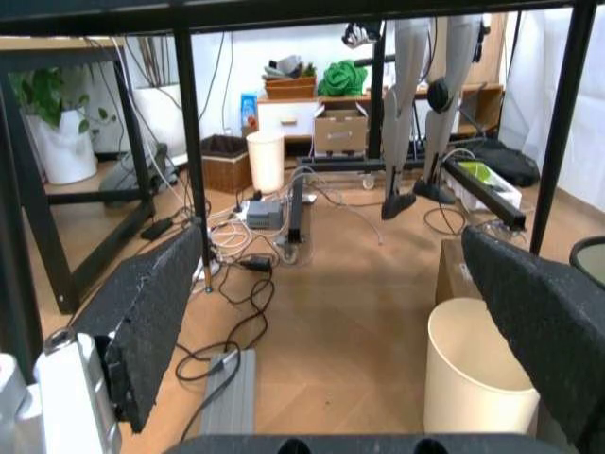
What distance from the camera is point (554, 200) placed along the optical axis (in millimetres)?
1687

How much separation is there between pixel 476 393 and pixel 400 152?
757 mm

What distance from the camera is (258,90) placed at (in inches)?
101.33

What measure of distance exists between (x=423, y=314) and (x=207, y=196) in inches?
56.52

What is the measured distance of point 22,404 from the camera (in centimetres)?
6.1

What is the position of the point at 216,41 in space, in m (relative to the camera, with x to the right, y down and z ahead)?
(-0.680, -1.141, 2.464)

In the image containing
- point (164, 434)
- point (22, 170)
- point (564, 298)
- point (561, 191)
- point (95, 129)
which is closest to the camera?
point (564, 298)

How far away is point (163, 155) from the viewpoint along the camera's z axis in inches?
88.38

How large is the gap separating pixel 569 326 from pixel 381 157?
194.5cm

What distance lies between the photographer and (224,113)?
2.65m

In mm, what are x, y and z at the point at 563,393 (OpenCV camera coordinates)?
(69, 32, 81)

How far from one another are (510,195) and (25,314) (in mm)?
1935

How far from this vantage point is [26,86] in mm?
2063

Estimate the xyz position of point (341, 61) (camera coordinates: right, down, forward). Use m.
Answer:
(0.305, -0.944, 2.298)

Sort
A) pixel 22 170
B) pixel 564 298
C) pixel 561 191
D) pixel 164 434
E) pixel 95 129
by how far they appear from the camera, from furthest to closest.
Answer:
pixel 95 129
pixel 561 191
pixel 22 170
pixel 164 434
pixel 564 298

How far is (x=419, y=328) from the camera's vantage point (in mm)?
1049

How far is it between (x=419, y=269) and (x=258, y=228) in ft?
2.67

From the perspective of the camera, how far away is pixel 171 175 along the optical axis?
2271 millimetres

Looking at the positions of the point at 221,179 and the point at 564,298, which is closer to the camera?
the point at 564,298

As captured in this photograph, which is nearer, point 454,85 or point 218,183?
point 454,85

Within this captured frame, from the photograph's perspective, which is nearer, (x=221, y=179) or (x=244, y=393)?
(x=244, y=393)

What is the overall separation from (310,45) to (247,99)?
1.988ft

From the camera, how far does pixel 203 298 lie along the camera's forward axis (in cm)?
123.0
